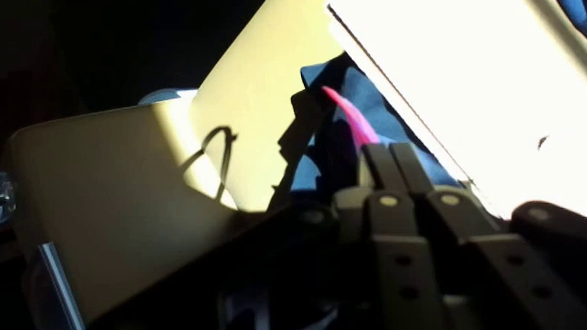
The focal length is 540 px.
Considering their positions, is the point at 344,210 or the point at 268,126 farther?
the point at 268,126

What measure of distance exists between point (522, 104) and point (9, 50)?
252.8 centimetres

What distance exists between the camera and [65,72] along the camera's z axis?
214.8cm

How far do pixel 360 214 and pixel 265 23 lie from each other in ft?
1.759

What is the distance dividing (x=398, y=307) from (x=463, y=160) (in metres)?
0.134

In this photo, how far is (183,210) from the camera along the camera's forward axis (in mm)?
756

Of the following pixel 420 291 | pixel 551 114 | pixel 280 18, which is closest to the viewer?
pixel 420 291

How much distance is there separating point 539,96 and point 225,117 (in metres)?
0.522

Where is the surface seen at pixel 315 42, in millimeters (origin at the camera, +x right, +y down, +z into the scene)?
(23, -132, 574)

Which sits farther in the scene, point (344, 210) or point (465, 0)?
point (465, 0)

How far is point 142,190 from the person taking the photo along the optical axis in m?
0.731

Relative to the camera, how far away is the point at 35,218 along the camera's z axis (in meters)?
0.638

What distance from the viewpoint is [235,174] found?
2.496 ft

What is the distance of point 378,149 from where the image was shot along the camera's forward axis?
16.3 cm

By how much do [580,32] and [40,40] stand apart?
7.988 feet

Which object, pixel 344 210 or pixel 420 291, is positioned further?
pixel 344 210

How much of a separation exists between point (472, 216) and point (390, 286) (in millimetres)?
41

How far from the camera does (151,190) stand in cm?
73.8

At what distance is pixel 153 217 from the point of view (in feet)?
2.370

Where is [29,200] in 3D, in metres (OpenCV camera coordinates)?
(-0.309, 0.041, 0.641)

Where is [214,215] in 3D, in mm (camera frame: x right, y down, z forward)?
(-113, 72, 779)

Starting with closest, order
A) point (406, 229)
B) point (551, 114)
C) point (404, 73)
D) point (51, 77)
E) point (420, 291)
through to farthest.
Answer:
1. point (420, 291)
2. point (406, 229)
3. point (404, 73)
4. point (551, 114)
5. point (51, 77)

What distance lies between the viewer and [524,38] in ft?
0.951
